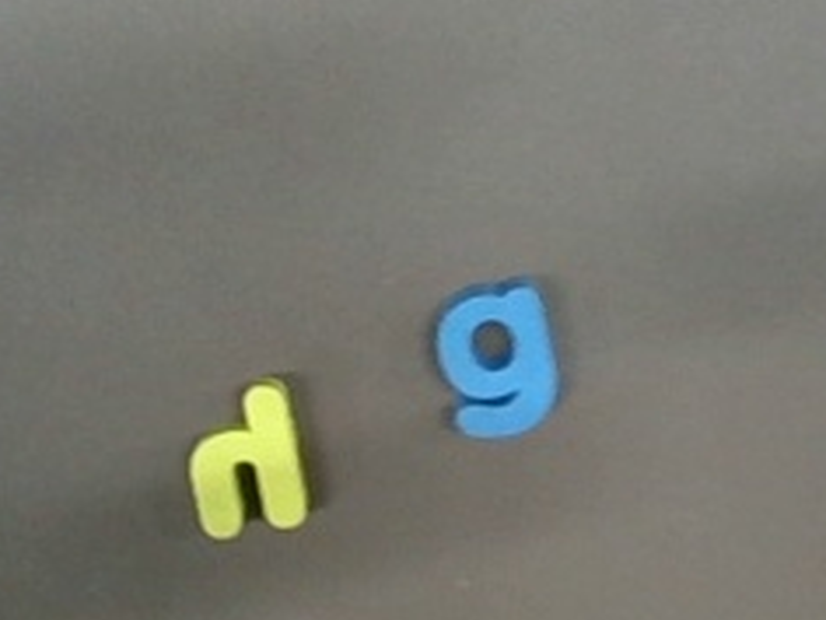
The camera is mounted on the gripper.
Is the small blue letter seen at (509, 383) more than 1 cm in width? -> Yes
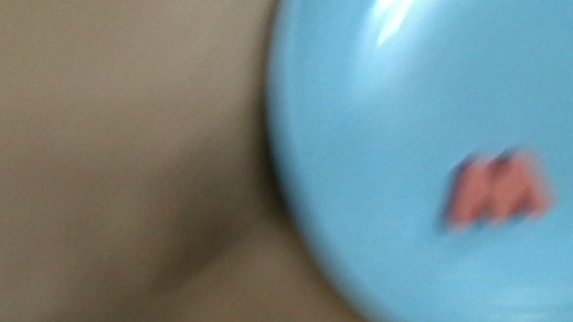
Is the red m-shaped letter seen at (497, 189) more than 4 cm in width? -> No
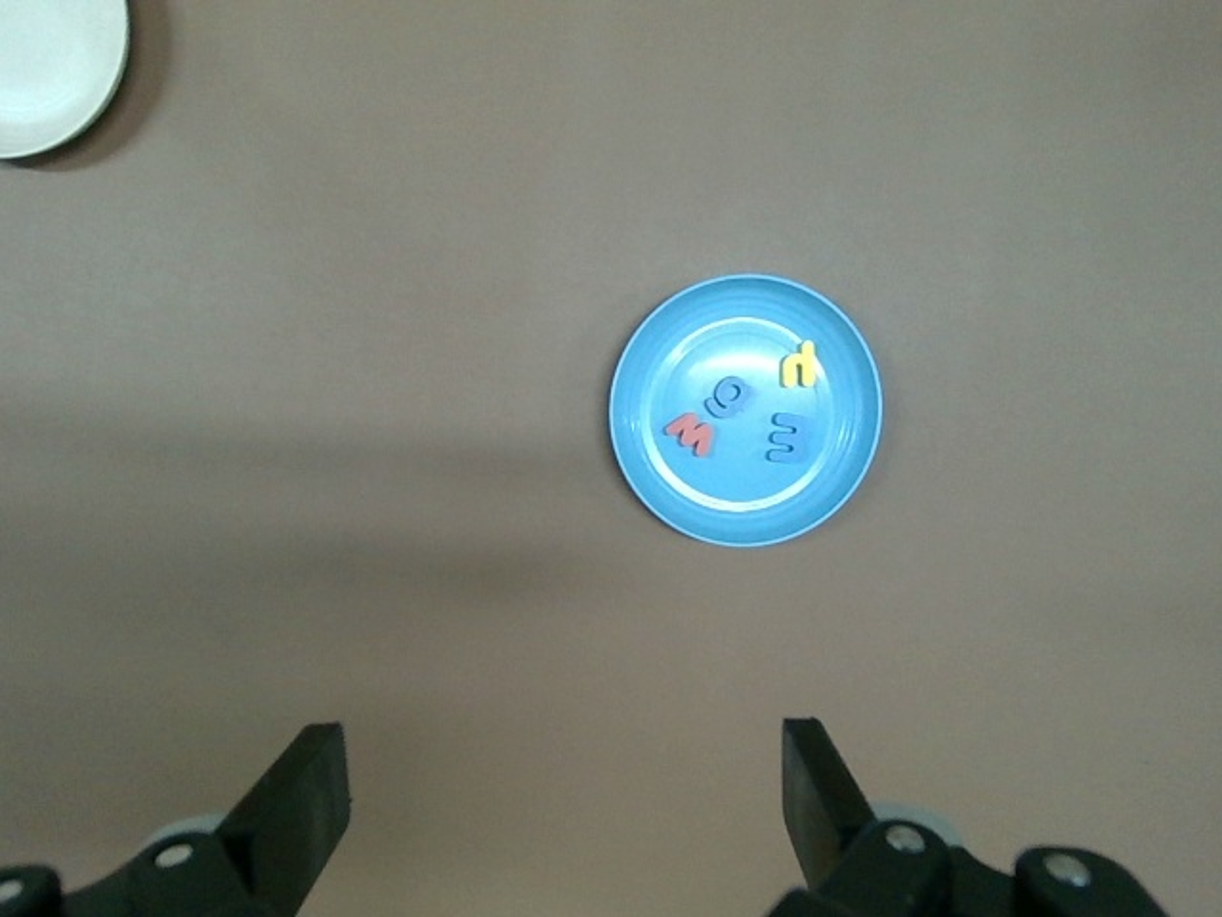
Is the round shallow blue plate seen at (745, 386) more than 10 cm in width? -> Yes
